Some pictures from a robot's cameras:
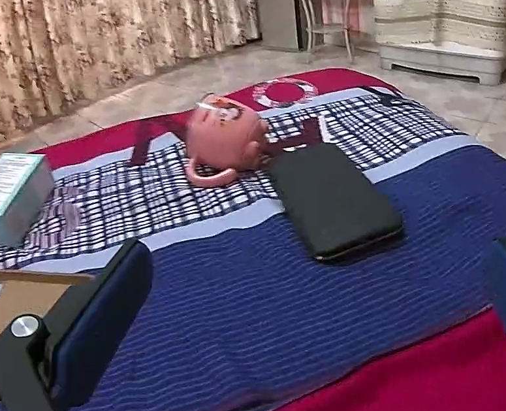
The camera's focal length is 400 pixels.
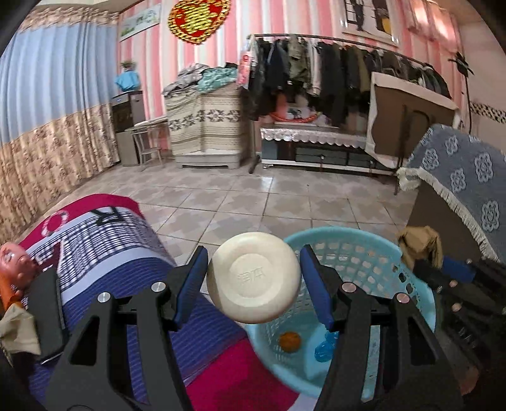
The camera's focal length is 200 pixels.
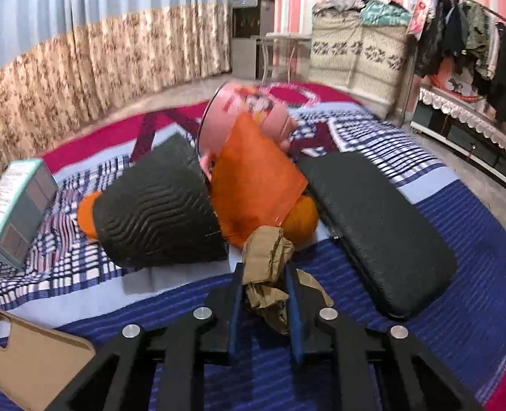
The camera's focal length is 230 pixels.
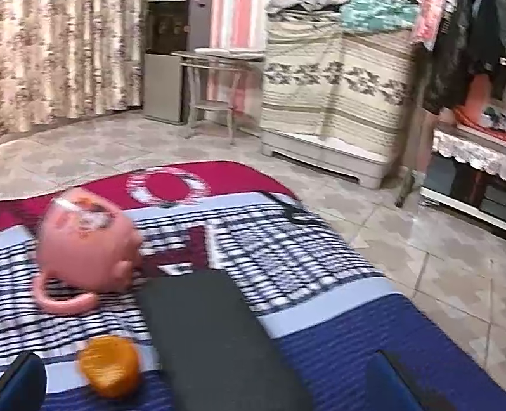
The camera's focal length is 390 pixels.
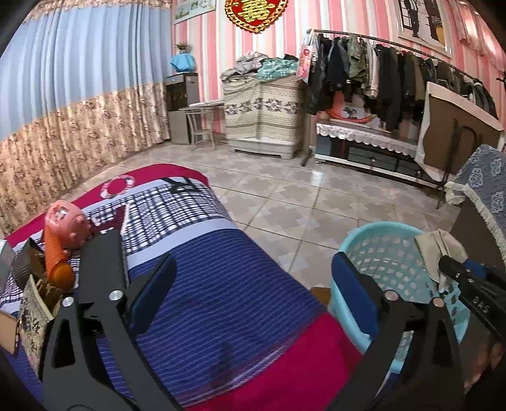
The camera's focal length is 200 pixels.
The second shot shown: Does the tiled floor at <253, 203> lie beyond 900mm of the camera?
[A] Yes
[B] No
[A] Yes
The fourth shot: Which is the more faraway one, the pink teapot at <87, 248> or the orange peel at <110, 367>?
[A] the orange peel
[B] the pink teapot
[B] the pink teapot
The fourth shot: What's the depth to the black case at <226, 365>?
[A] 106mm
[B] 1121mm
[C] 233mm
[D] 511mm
[C] 233mm
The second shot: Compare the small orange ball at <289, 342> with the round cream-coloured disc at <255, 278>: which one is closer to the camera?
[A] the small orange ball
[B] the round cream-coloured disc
[B] the round cream-coloured disc
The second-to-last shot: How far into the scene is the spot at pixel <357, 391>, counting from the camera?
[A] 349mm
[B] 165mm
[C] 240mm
[C] 240mm
